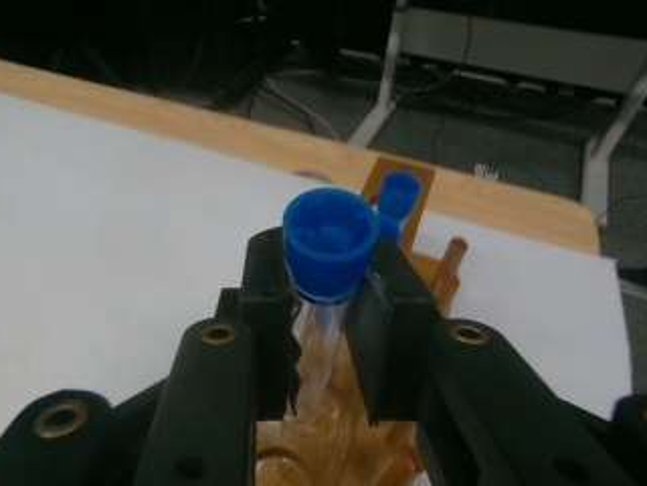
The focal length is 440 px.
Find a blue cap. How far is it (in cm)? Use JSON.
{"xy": [330, 217], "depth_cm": 8.9}
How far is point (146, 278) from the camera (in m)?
0.311
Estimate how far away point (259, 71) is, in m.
1.912
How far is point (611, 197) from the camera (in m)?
1.387
